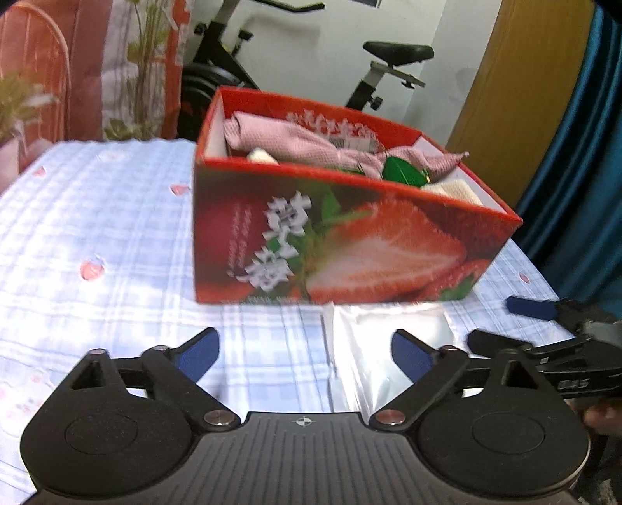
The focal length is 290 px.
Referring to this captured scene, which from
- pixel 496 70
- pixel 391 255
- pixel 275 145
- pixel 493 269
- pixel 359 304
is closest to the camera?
pixel 391 255

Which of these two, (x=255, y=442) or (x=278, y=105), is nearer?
(x=255, y=442)

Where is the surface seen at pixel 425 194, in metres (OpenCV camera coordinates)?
(0.085, -0.048, 0.191)

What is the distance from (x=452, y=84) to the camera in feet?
2.539

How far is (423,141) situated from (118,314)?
44.3cm

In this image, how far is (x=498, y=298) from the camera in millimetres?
343

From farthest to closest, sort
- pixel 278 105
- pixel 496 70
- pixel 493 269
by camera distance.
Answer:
pixel 496 70 > pixel 493 269 > pixel 278 105

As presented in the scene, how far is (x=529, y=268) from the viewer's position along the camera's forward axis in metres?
0.441

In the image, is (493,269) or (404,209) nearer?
(404,209)

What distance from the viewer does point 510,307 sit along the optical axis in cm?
32.9

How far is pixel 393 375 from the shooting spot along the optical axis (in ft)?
0.721

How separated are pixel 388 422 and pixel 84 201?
0.385m

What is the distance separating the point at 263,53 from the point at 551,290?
4.280 feet

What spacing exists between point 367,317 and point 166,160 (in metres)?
0.364

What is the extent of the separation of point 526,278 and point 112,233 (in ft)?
2.034

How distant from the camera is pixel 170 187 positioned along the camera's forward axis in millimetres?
338

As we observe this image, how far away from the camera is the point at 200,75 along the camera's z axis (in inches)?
32.68

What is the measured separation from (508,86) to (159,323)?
88.3 centimetres

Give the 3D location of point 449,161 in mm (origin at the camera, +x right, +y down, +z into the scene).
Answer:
(187, -131, 328)

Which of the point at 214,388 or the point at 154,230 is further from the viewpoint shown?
the point at 154,230

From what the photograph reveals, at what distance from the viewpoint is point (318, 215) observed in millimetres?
185

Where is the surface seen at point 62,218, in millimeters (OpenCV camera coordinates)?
(-283, -51, 247)

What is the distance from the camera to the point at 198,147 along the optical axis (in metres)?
0.165
